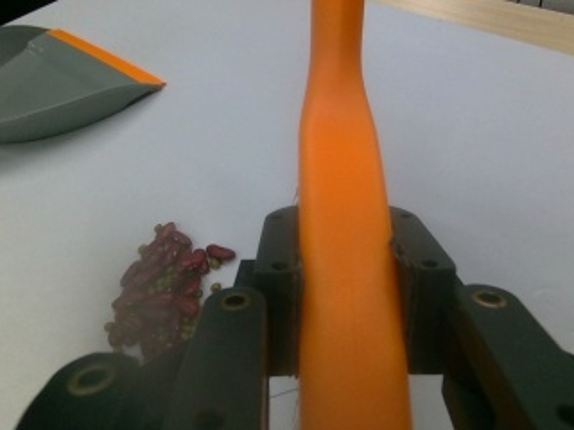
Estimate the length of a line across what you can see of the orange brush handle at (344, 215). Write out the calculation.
Physical size ≈ 2.2 cm
Endpoints: (300, 215), (388, 215)
Size in the image = 388 - 300 = 88 px
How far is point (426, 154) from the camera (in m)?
0.237
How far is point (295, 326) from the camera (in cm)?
8.0
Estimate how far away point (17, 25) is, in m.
0.369
